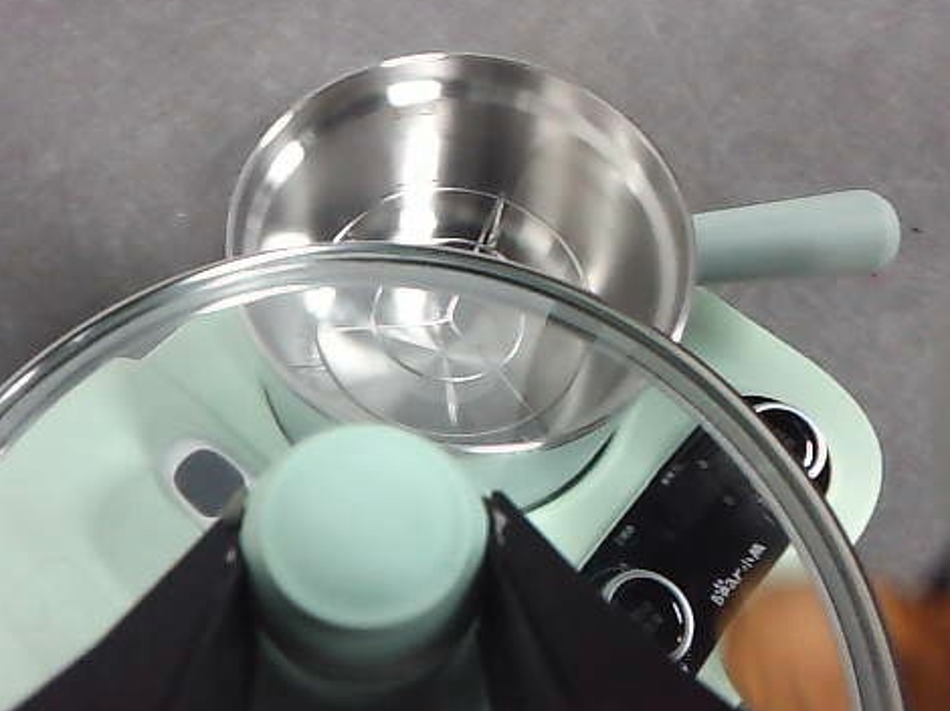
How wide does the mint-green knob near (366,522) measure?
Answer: 3 centimeters
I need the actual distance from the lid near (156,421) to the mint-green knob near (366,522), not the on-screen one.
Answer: 8 centimeters
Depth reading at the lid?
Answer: 18 centimeters
